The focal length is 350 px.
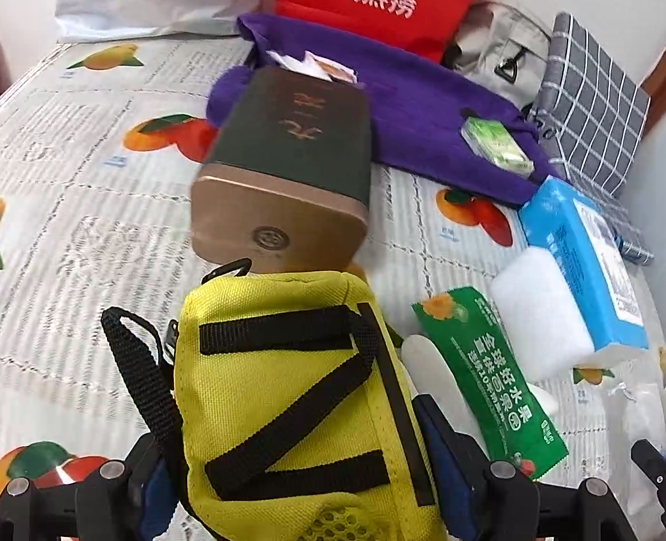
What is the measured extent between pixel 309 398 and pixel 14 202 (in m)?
0.231

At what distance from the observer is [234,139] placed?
0.496 feet

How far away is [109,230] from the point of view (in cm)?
17.3

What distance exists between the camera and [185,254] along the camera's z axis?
0.593 feet

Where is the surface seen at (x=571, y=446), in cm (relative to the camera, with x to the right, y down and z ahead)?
(18.2, 12.3, 19.4)

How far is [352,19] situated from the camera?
0.358 metres

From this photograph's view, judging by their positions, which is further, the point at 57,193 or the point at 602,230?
the point at 602,230

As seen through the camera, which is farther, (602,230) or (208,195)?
(602,230)

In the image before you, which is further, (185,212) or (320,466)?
(185,212)

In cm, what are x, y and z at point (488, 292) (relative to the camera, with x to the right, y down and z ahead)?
(11.4, 1.4, 24.1)

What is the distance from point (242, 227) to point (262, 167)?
0.099 ft

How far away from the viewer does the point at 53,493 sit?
0.054m

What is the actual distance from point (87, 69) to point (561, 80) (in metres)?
0.543

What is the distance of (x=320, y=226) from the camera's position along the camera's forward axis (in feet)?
0.506

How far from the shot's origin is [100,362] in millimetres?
135

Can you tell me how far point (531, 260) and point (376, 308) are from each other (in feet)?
0.483

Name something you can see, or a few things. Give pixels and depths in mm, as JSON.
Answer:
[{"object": "table", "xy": [44, 266], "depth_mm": 148}, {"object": "yellow pouch", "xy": [307, 415], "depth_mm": 87}, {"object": "purple bag", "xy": [427, 106], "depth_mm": 365}]

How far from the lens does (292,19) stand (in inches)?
13.12
